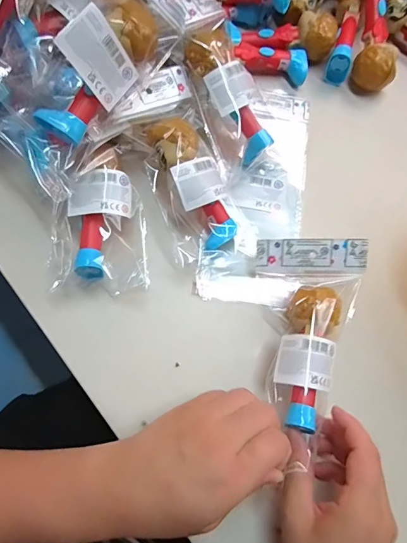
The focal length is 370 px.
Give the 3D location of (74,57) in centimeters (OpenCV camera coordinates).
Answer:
(-9.2, -15.1, 26.4)

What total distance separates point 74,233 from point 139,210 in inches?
2.38

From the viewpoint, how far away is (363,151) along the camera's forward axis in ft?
1.434

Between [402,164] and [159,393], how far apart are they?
0.364 metres

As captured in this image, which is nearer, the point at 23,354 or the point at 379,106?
the point at 379,106

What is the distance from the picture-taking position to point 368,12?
407 millimetres

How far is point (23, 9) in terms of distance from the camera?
0.283m

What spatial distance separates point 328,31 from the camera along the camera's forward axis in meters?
0.402

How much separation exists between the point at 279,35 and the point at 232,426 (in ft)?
1.312

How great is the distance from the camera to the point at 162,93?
34.6 centimetres

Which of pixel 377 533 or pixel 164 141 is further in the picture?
pixel 164 141

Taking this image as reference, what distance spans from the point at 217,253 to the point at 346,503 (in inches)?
8.39

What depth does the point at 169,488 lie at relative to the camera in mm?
223

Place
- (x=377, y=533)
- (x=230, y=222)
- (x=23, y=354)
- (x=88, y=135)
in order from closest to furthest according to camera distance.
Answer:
(x=377, y=533) → (x=88, y=135) → (x=230, y=222) → (x=23, y=354)

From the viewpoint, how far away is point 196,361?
13.26 inches

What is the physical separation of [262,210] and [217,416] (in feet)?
0.694

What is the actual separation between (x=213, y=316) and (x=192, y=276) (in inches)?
1.69

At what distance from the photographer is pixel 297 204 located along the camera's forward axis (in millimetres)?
384

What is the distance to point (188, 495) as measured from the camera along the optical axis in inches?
8.74

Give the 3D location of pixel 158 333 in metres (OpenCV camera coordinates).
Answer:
(-0.041, 0.056, 0.341)

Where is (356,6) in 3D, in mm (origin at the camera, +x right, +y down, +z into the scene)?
(172, -297, 419)

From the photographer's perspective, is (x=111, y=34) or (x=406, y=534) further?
(x=406, y=534)

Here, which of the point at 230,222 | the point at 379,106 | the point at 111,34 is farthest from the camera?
the point at 379,106
